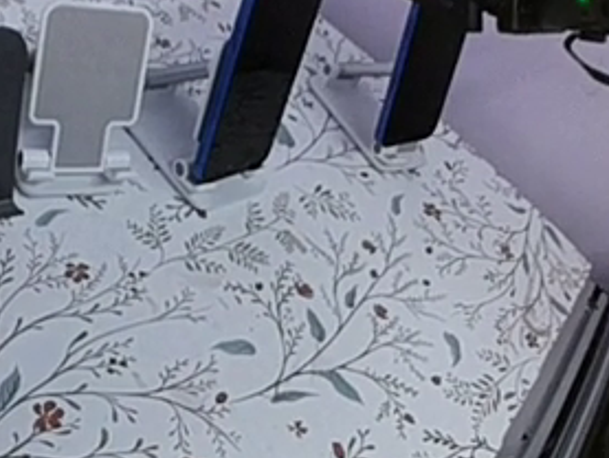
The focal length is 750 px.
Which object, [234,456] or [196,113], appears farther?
[196,113]

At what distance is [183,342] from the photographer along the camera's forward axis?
1.261ft

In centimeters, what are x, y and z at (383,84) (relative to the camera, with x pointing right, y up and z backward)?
(7.6, 13.6, -70.0)

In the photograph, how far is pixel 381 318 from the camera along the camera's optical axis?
1.565 feet

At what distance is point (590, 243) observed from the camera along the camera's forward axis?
0.731m

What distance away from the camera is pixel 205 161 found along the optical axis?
43.4 centimetres

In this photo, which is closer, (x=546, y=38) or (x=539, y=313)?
(x=539, y=313)

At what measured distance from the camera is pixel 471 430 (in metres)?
0.450

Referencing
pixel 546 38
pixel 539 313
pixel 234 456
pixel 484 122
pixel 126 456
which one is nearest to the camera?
pixel 126 456

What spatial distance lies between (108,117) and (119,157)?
26mm

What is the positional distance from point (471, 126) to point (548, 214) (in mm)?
119

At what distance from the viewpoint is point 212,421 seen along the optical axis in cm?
36.0

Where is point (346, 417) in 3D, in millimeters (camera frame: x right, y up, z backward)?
(24, -104, -407)

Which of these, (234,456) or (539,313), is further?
(539,313)

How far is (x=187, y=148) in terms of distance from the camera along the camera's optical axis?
1.585 ft

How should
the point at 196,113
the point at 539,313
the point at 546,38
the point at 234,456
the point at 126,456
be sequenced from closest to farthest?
the point at 126,456
the point at 234,456
the point at 196,113
the point at 539,313
the point at 546,38

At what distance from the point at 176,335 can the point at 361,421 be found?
0.115 metres

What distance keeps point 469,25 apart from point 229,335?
24.8 cm

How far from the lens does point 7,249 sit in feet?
1.198

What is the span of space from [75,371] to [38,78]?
152 mm

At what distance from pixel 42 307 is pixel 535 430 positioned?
13.03 inches

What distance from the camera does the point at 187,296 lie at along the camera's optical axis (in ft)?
1.337

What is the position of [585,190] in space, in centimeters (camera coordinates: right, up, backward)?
(28.2, 4.1, -71.9)
